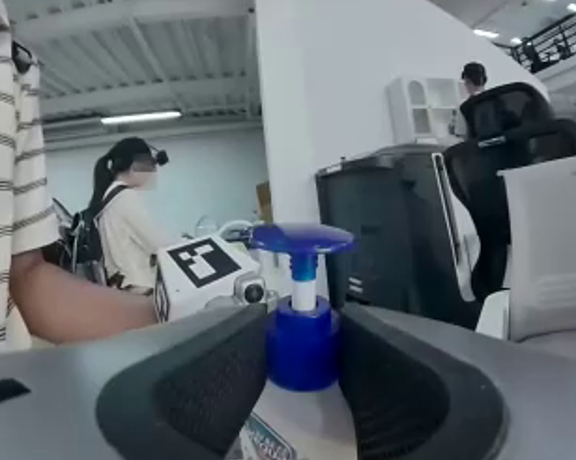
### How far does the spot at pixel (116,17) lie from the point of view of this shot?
1.65 metres

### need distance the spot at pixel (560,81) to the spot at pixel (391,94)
3.53 metres

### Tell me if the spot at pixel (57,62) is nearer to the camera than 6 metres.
Yes

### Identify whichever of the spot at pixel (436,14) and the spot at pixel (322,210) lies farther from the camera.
The spot at pixel (436,14)

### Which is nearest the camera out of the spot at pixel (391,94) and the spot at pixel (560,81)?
The spot at pixel (391,94)

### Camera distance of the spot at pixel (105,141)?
3.92 metres

